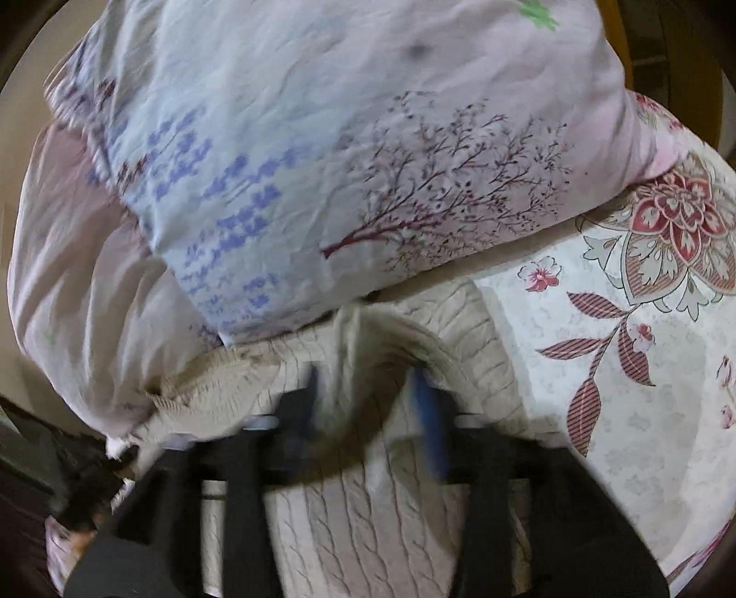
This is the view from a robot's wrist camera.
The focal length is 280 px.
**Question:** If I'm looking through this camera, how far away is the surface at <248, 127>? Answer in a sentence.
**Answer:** It's about 11.3 centimeters away.

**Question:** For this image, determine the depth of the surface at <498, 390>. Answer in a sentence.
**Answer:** It's about 11.7 centimeters away.

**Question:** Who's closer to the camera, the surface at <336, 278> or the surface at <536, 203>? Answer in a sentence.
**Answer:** The surface at <536, 203> is closer to the camera.

